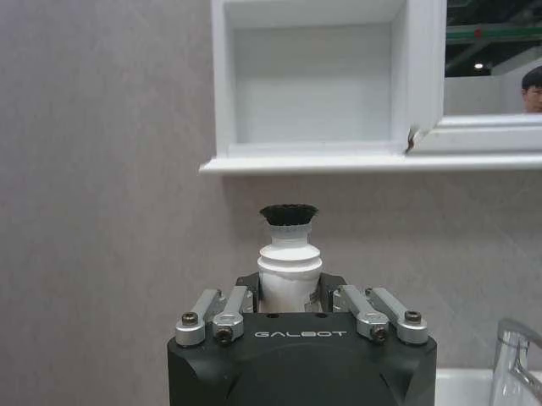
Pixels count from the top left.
- How far off is the cabinet at x=313, y=85 from whoever took this picture?
(A) 324 mm (B) 554 mm
- B
- Please determine how far apart the cabinet at x=313, y=85 and the surface at x=519, y=98 are.
(A) 216 mm (B) 307 mm
- B
- What's the camera depth reading for the surface at x=485, y=219?
(A) 559 mm (B) 157 mm (C) 240 mm (D) 367 mm
- A
- depth from camera for the surface at x=14, y=152
(A) 1004 mm (B) 1656 mm (C) 368 mm (D) 608 mm
- D
